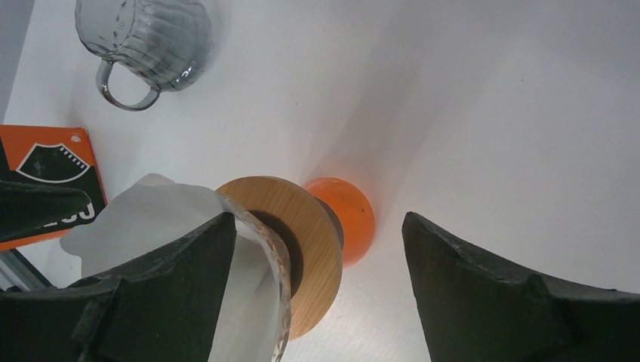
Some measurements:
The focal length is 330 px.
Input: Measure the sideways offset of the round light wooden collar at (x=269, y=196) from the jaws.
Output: It's 29 millimeters to the left.
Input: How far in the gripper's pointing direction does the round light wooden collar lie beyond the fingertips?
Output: Close to 29 millimeters.
